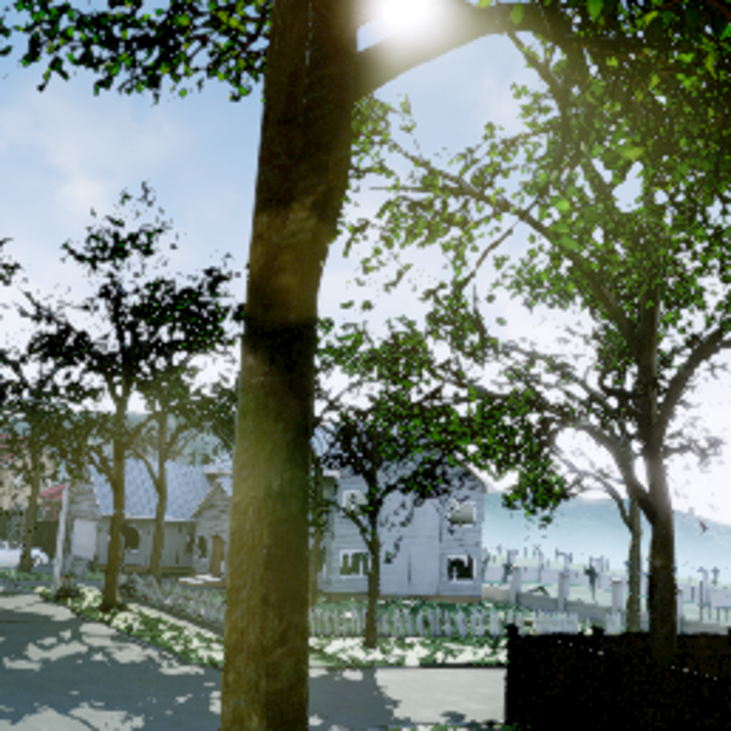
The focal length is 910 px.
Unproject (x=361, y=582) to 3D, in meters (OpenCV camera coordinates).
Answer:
(-0.58, 11.02, 47.14)

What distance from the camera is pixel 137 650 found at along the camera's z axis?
92.4ft

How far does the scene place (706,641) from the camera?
89.4ft

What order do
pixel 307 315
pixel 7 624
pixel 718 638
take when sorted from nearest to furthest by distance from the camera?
1. pixel 307 315
2. pixel 718 638
3. pixel 7 624

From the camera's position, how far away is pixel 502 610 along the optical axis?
1907 inches

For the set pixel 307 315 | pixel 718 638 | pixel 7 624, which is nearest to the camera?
pixel 307 315

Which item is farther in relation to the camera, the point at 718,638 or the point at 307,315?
the point at 718,638

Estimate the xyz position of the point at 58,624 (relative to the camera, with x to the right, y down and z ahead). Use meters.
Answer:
(-11.21, 9.29, 31.74)

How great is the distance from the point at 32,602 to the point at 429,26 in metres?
34.8

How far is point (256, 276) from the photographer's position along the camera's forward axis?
7.18 metres

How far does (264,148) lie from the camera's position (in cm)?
729

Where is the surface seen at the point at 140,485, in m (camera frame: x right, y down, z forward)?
(-14.05, 7.30, 54.25)

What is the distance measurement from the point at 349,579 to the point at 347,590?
1.89 feet

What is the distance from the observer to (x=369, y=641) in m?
32.0

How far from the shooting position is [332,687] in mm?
25494

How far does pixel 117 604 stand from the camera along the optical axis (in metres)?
36.3

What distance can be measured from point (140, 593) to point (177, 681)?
745 inches

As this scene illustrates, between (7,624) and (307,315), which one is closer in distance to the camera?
(307,315)

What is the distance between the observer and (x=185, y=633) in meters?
31.5

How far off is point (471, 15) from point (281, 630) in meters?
6.09

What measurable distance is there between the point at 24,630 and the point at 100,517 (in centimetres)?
2213

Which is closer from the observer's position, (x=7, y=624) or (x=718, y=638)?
(x=718, y=638)

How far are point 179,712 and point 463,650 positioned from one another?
15560 mm
